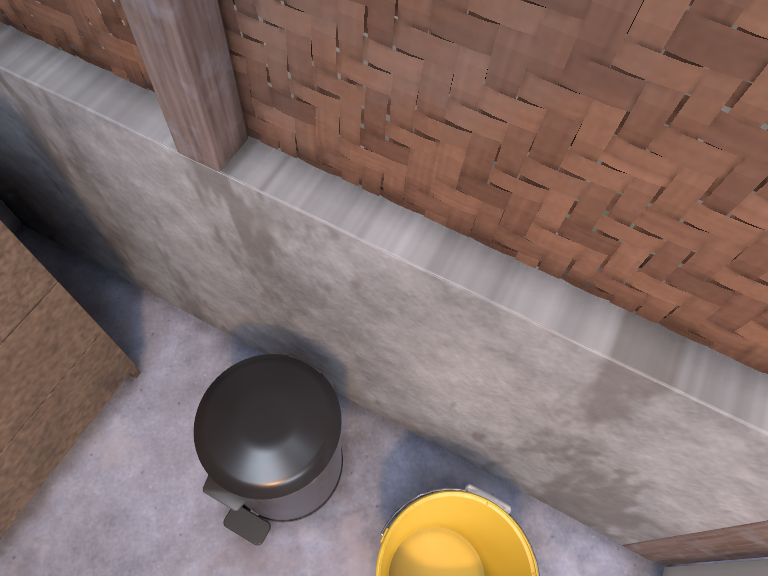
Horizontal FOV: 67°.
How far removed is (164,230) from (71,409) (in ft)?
1.381

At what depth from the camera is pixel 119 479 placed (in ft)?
4.160

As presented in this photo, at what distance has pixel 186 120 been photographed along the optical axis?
2.319 ft

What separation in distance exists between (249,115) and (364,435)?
821mm

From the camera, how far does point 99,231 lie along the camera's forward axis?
4.135 feet

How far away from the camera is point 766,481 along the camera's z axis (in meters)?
0.737

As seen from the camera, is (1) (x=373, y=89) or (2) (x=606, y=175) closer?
(2) (x=606, y=175)

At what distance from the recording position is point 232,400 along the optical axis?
3.199ft

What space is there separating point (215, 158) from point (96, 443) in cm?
86.7

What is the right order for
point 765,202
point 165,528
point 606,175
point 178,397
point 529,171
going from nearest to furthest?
point 765,202 → point 606,175 → point 529,171 → point 165,528 → point 178,397

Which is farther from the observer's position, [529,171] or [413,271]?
[413,271]

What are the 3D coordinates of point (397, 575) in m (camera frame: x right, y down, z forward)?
(0.028, 0.600, 1.207)

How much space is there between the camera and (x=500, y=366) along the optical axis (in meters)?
0.841

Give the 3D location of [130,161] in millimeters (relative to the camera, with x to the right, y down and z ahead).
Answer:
(-389, -194, 888)

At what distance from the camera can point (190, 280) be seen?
1228mm

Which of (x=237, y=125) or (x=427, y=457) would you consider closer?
(x=237, y=125)

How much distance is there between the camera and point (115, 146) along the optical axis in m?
0.870

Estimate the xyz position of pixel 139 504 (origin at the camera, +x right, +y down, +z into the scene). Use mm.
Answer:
(-527, 467, 1247)

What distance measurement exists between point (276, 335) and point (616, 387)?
739mm

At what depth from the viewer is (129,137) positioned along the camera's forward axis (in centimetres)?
82.4

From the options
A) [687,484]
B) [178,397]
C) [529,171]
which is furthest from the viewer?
[178,397]

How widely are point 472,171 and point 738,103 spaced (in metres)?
0.269

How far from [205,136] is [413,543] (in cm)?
94.5
